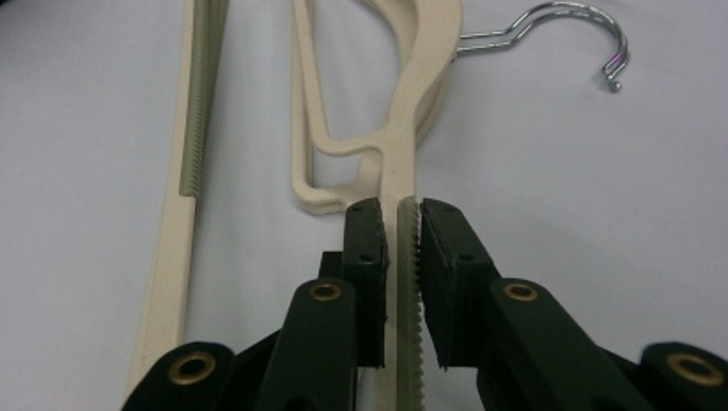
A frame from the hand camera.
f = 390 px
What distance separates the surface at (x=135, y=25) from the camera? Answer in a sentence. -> Measured from the camera, the surface at (x=135, y=25) is 23.2 centimeters away.
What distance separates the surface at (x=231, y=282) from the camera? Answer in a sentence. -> Measured from the camera, the surface at (x=231, y=282) is 14.9 centimeters away.
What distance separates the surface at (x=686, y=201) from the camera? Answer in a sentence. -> Measured from the camera, the surface at (x=686, y=201) is 13.9 centimeters away.
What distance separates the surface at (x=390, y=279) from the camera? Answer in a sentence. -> Measured from the camera, the surface at (x=390, y=279) is 8.9 centimeters away.
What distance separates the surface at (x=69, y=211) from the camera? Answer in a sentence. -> Measured from the camera, the surface at (x=69, y=211) is 17.6 centimeters away.
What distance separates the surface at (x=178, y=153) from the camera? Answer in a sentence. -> Measured from the camera, the surface at (x=178, y=153) is 17.1 centimeters away.
